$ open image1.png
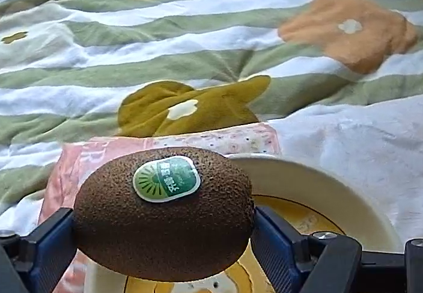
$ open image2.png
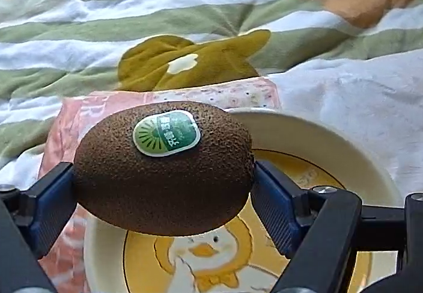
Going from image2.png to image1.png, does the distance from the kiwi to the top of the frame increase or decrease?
increase

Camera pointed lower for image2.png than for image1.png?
yes

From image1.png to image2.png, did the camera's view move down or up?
down

